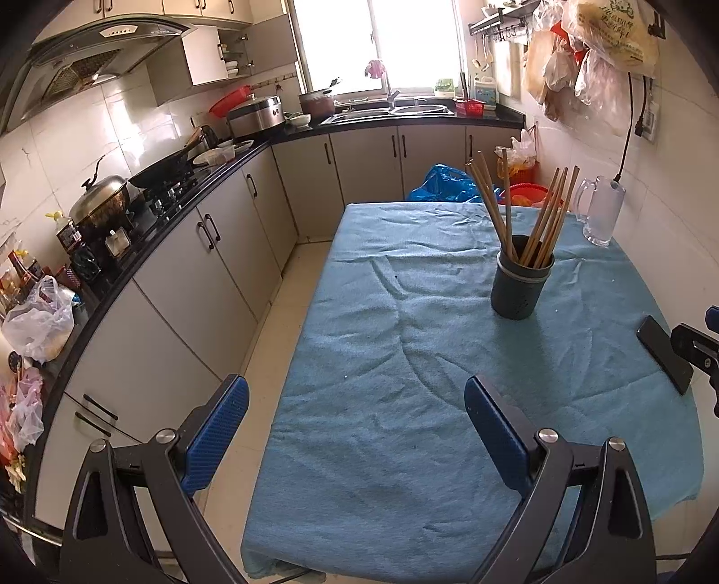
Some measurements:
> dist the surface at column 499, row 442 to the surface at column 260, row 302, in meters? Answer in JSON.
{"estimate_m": 1.42}
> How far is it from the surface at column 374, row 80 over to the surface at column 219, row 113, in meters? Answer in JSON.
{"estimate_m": 1.10}
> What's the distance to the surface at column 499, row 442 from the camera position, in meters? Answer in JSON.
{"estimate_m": 0.08}
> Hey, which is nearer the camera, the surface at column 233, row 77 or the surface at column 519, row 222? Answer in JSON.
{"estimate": "surface at column 519, row 222"}
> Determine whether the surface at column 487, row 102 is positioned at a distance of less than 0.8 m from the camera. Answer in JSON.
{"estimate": false}
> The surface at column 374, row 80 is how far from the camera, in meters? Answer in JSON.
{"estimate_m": 1.51}
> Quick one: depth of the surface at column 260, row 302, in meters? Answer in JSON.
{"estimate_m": 1.38}
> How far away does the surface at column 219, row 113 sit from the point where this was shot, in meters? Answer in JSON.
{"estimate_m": 1.39}
